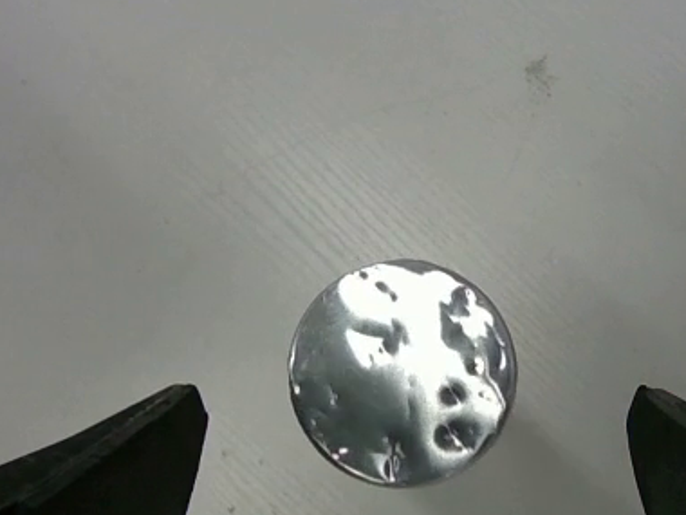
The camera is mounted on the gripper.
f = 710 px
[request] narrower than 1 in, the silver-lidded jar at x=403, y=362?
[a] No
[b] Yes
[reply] [a] No
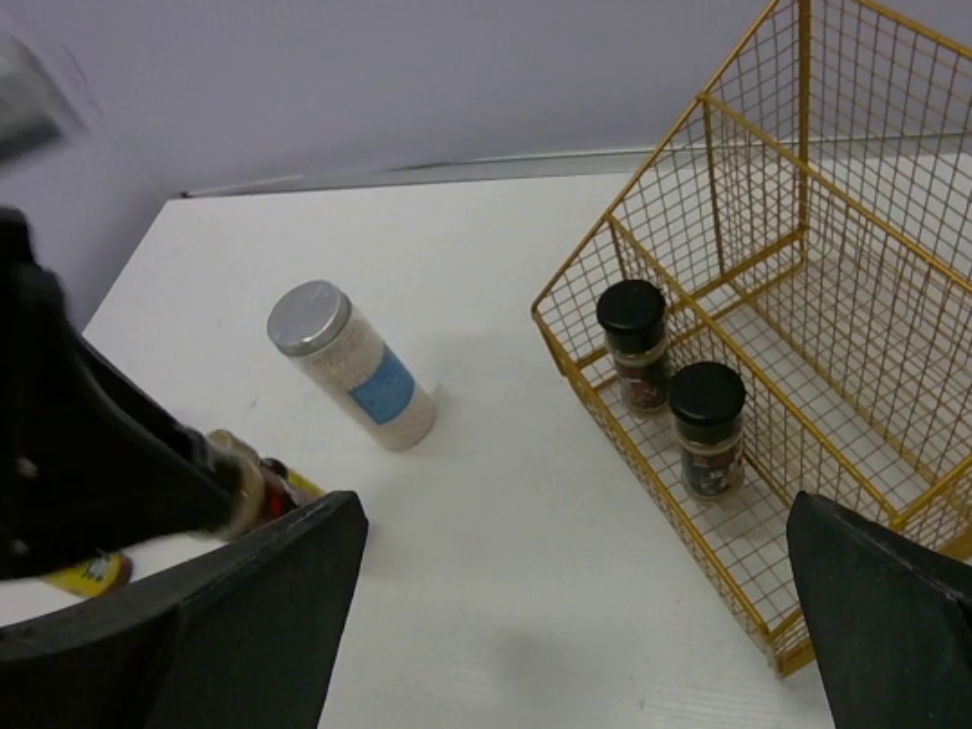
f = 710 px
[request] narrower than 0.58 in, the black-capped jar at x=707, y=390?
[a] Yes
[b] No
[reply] [b] No
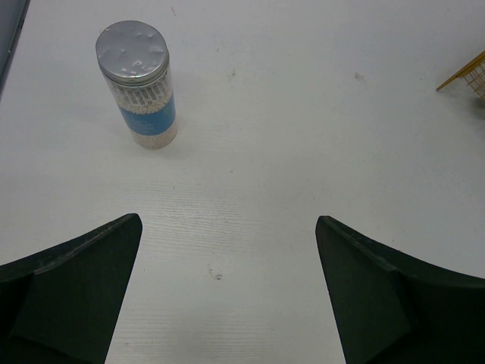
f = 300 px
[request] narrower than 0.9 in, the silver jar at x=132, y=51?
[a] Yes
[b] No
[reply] [b] No
